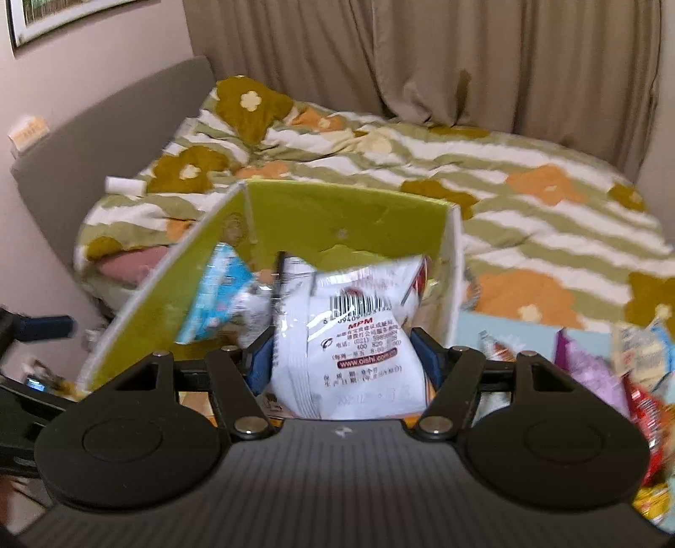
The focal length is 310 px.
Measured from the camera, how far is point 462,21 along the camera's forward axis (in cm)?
82.3

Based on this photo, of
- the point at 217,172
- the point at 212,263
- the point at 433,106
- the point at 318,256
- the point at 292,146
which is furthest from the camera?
the point at 433,106

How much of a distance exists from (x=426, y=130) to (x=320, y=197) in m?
0.862

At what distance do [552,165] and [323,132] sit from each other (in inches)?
30.98

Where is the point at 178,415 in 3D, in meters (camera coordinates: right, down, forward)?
(-0.035, 0.033, 0.055)

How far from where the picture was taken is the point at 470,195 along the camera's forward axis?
2.567ft

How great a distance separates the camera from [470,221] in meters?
0.697

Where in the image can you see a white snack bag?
(358,337)

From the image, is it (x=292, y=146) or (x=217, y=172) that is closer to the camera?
(x=217, y=172)

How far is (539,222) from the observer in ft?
2.265

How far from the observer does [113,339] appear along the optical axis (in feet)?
0.672

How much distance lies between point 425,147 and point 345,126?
334 mm

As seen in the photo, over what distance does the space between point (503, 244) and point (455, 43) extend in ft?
2.658

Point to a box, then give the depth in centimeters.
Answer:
(337, 218), 34.7 centimeters

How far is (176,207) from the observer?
740mm

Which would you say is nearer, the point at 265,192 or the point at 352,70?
the point at 265,192

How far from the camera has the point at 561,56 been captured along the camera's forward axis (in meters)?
0.797

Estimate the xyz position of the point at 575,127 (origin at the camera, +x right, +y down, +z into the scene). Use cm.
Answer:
(98.2, -56.4, 95.7)

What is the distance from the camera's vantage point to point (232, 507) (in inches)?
1.37
